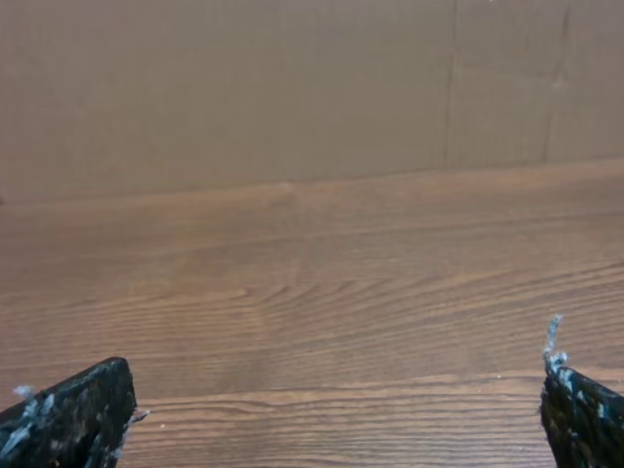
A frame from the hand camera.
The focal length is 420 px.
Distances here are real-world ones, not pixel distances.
The distance separating the point at (181, 133) and the point at (511, 434) is roughly 52.7 centimeters.
As the crow flies, the point at (381, 143) to the point at (248, 334) is 34.9 centimeters.
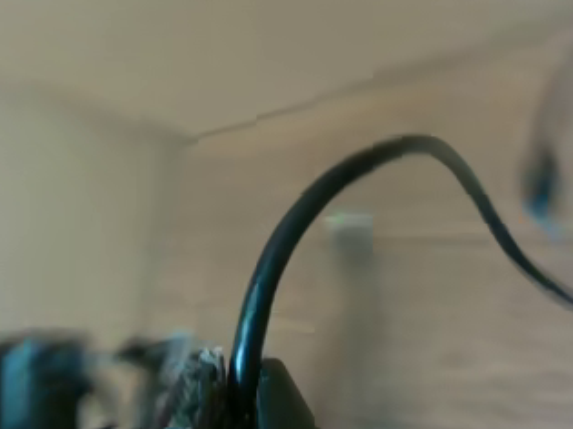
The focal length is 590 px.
The distance separating the point at (99, 17) and the point at (197, 417) is roughly 58.9 centimeters.
As the crow flies, the point at (473, 169) to the point at (226, 177) is 44.1 centimeters.
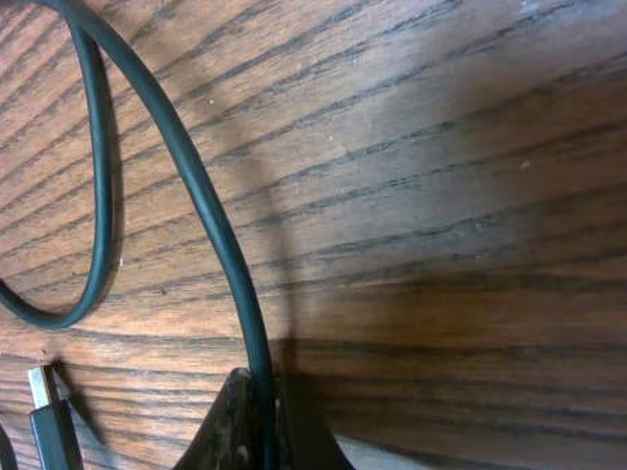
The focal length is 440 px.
The distance separating the point at (143, 124) and the point at (67, 192) is roughly 3.5 centimeters.
As the crow flies, the point at (543, 320) to the point at (545, 90) is 3.5 centimeters.
